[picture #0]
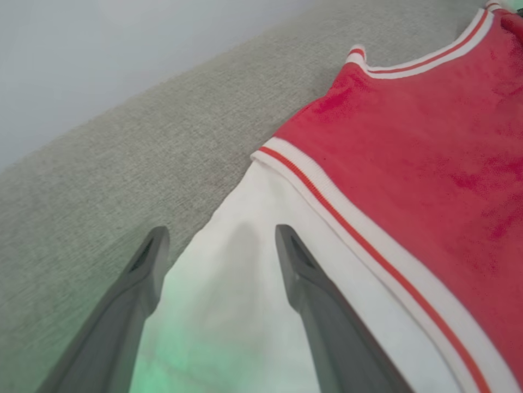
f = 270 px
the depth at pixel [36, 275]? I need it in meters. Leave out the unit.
0.101
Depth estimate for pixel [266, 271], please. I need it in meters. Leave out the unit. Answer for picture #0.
0.118
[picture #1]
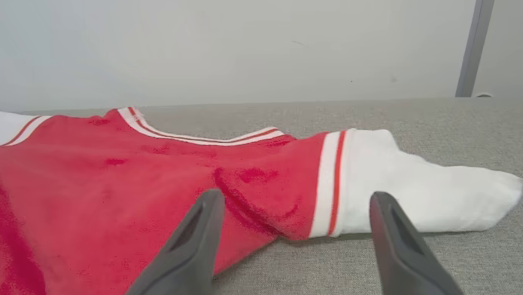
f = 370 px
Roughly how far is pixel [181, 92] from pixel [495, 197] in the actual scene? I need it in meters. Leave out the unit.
0.493
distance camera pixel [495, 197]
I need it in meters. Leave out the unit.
0.213
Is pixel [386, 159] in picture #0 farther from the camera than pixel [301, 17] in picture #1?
no
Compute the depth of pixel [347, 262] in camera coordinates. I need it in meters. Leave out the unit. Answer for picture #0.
0.126
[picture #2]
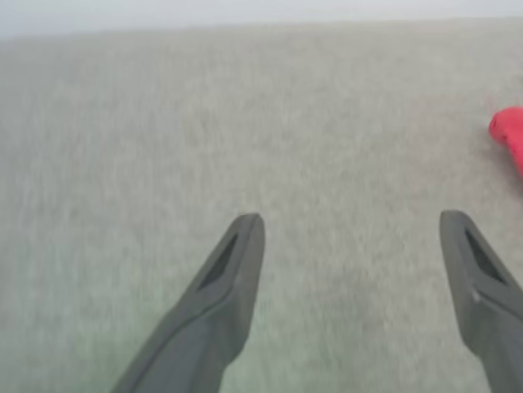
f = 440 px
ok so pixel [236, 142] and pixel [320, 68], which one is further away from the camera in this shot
pixel [320, 68]
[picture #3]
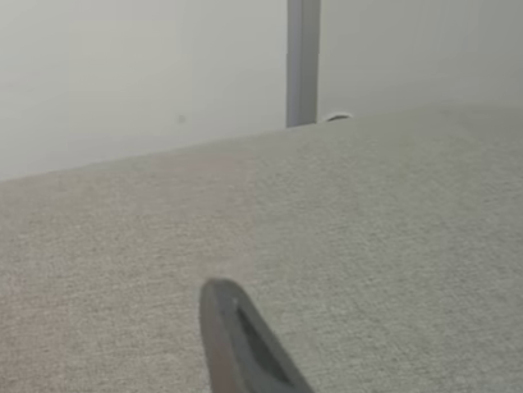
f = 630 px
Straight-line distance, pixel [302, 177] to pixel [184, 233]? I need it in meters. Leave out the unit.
0.088
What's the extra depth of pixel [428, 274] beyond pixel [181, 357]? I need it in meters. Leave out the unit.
0.055
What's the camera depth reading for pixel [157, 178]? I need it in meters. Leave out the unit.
0.386
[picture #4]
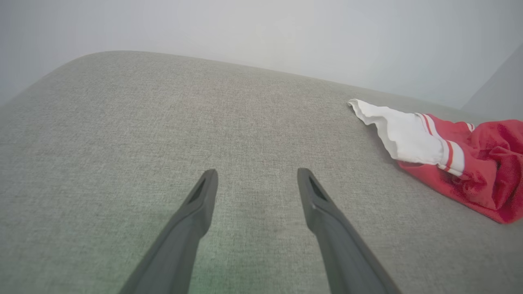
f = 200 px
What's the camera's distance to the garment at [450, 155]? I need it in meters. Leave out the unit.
0.194
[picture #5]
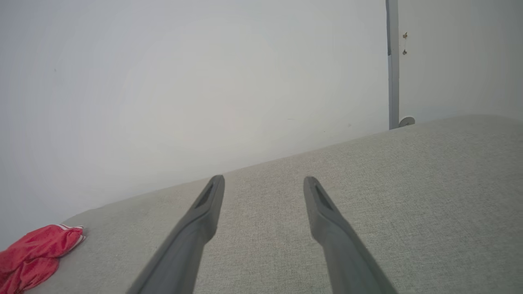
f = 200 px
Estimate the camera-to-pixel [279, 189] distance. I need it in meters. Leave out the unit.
0.325
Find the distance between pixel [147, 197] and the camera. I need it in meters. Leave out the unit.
0.470
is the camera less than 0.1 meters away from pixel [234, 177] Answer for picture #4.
no
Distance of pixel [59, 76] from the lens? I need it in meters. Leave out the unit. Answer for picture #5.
0.505
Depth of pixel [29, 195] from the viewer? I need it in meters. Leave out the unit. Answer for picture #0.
0.119
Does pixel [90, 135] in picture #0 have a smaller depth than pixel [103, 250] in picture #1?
yes
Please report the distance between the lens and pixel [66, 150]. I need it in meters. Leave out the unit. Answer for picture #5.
0.618
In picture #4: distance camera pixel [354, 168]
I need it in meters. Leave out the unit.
0.200
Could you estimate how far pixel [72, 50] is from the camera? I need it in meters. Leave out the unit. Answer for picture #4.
0.470
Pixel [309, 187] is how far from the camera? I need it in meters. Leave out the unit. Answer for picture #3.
0.368
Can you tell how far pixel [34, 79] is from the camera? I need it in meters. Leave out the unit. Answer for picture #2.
0.264
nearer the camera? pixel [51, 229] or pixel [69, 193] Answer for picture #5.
pixel [51, 229]
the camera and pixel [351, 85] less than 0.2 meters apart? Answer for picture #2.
no
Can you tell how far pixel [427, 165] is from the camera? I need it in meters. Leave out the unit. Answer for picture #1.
0.227
